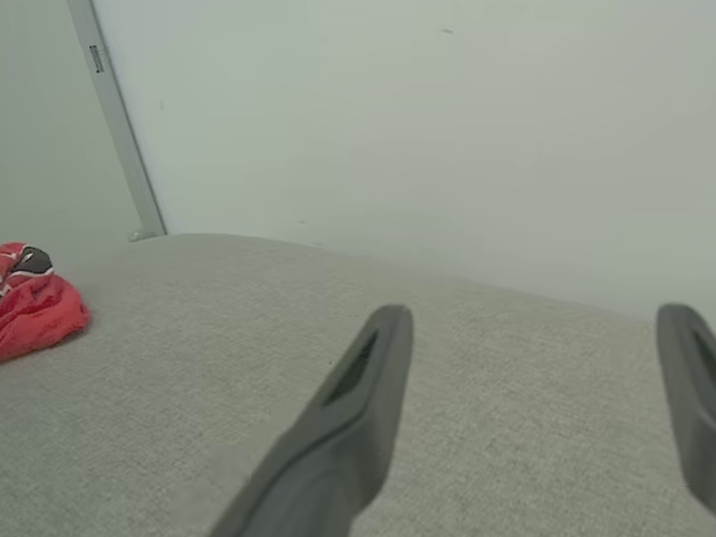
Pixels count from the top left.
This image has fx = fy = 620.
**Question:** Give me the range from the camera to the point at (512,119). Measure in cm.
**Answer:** Roughly 56.9 cm.

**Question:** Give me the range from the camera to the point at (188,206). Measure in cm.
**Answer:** Roughly 104.4 cm.

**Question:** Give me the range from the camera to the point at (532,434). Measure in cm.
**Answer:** Roughly 25.7 cm.

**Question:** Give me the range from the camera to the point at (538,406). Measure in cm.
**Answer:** Roughly 27.6 cm.

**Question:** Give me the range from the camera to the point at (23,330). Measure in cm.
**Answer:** Roughly 42.7 cm.

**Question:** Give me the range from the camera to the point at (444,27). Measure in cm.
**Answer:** Roughly 58.7 cm.

